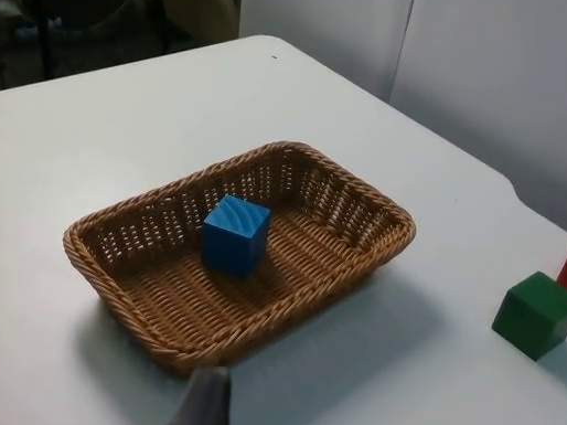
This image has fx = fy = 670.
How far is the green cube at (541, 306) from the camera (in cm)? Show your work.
Actual size: about 6.8 cm
Edge pixels: (515, 346), (557, 283)
Size in pixels = sqrt((557 - 515)^2 + (346 - 283)^2) = 76 px
Distance = focal length * actual size / size in pixels = 670 * 6.8 / 76 = 59.9 cm
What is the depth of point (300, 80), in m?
1.022
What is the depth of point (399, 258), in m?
0.710
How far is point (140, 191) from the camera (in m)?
0.765
